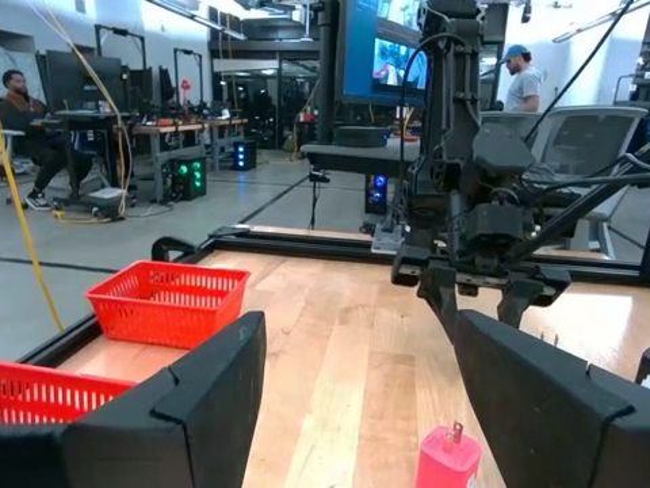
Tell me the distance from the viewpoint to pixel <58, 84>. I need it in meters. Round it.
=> about 3.7 m
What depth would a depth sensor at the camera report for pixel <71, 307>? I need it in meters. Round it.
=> about 2.4 m
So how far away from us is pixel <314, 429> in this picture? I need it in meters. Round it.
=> about 0.4 m
